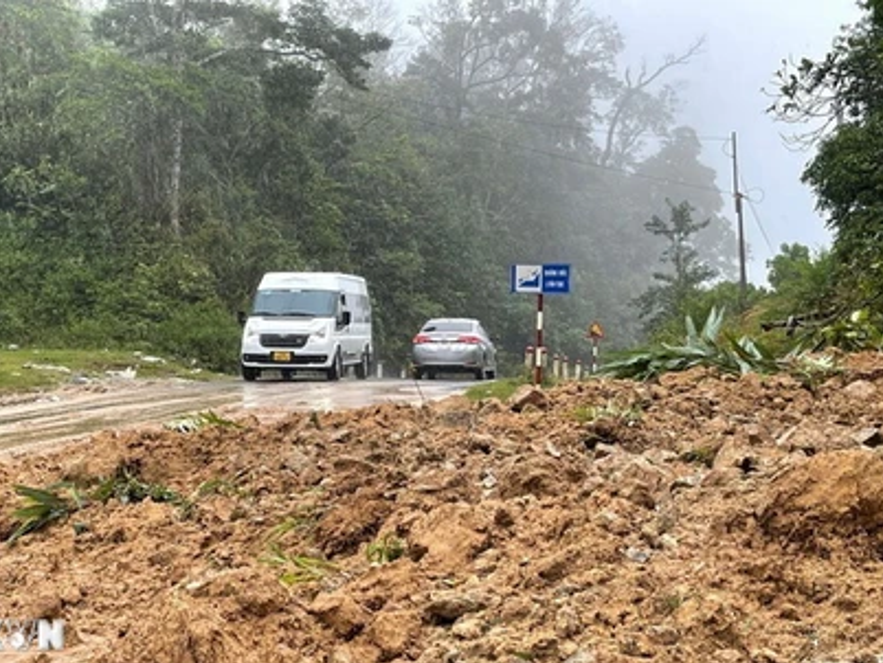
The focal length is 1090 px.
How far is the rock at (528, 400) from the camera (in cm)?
800.8
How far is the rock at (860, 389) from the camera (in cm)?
671.9
